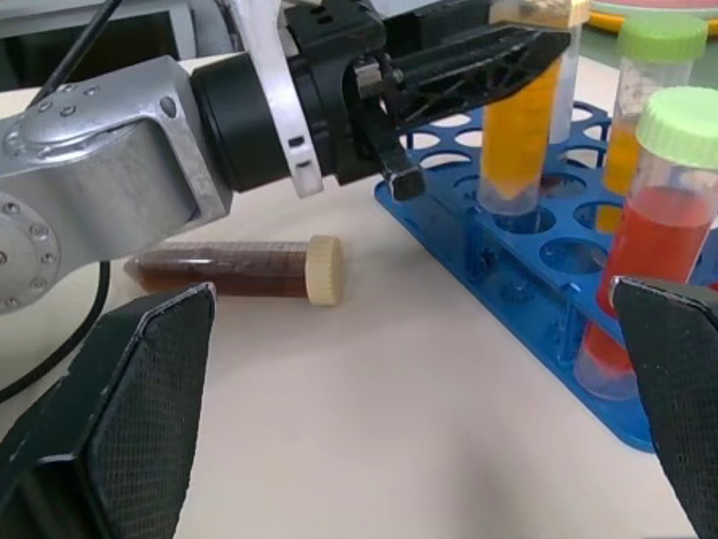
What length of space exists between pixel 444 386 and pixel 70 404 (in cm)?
21.3

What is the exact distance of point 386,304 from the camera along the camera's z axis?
0.316 meters

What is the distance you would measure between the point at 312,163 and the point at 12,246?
0.104 m

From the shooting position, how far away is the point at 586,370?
245 millimetres

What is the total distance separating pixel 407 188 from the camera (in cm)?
21.6

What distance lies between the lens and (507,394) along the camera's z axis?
10.23 inches

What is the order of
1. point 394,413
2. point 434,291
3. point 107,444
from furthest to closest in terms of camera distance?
point 434,291
point 394,413
point 107,444

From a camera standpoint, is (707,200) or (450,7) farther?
(450,7)

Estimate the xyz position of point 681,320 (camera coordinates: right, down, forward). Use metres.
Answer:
(0.043, 0.007, 0.085)

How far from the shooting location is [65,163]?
0.668ft

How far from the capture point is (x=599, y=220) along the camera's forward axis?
28.9cm

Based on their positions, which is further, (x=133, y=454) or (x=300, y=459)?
(x=300, y=459)

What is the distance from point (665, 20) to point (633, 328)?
209 mm

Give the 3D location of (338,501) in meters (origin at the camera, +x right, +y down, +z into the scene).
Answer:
(-0.007, 0.082, 0.221)

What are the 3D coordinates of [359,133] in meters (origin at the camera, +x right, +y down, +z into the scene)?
(0.000, -0.049, 0.231)

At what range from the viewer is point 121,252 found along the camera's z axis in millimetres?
229

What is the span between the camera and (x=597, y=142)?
0.343 metres

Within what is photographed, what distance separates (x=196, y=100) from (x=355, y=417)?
0.135 meters

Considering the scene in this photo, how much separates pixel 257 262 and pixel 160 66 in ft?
0.352

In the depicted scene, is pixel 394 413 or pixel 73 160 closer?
pixel 73 160

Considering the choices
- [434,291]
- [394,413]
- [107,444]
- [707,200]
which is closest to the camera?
[107,444]

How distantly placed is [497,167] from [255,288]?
0.128 metres

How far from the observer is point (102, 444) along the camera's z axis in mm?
64
